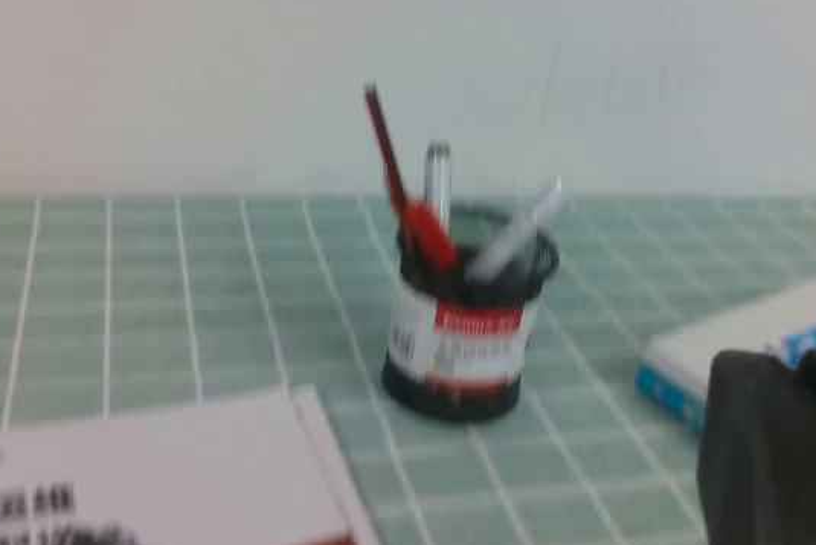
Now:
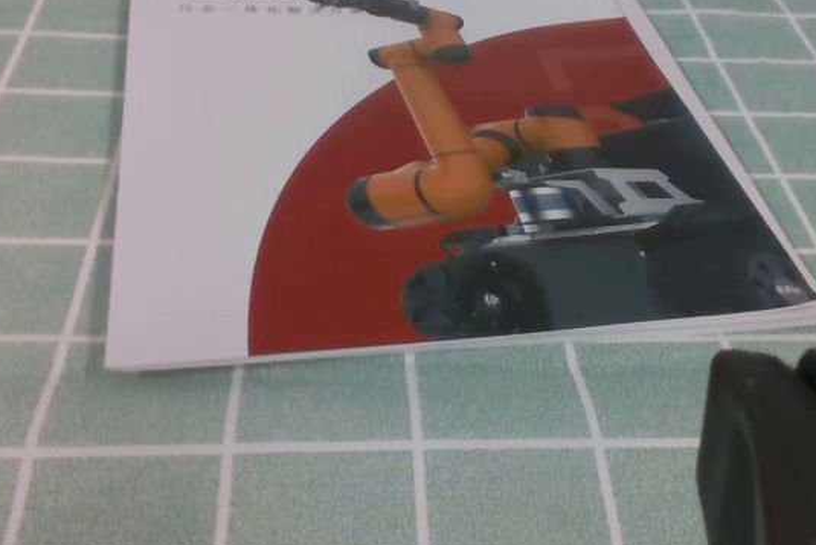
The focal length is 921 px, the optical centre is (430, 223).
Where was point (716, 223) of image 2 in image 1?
out of view
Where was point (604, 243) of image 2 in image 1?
out of view
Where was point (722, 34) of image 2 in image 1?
[444, 530]
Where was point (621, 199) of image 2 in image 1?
out of view
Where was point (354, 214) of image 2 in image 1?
out of view
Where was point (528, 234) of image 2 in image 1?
out of view
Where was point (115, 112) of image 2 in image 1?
out of view
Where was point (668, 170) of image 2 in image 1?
out of view
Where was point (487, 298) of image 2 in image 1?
out of view
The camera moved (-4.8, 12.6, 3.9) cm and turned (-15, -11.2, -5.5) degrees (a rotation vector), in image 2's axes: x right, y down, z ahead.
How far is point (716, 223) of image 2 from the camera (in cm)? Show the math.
Match in image 1: out of view, so can't triangulate
Depth ≈ 33.7 cm
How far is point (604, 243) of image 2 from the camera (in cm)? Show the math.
Match in image 1: out of view, so can't triangulate
Depth ≈ 32.3 cm
